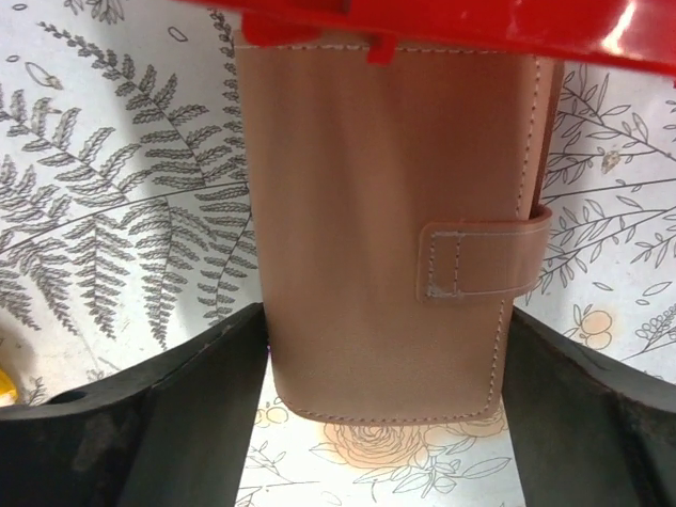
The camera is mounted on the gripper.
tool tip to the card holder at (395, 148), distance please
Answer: 6.3 centimetres
